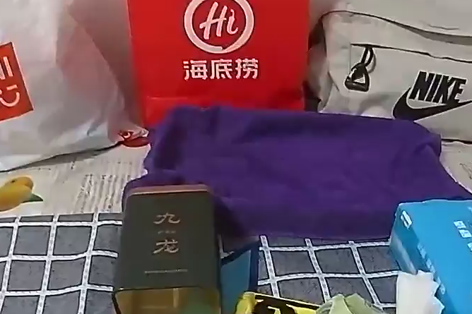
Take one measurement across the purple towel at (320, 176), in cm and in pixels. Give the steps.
Actual span ≈ 34.4 cm
Opposite edges: (145, 166), (459, 184)
Span in the image = √((459 − 145)² + (184 − 166)²) = 315 px
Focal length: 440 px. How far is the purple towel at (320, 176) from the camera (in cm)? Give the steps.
Distance from the camera = focal length × actual span ÷ span in the image = 440 × 34.4 ÷ 315 = 48.1 cm
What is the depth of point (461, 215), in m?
0.366
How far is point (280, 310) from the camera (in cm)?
33.0
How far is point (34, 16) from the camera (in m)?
0.383
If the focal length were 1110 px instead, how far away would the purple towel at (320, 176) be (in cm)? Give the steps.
Distance from the camera = focal length × actual span ÷ span in the image = 1110 × 34.4 ÷ 315 = 121.2 cm
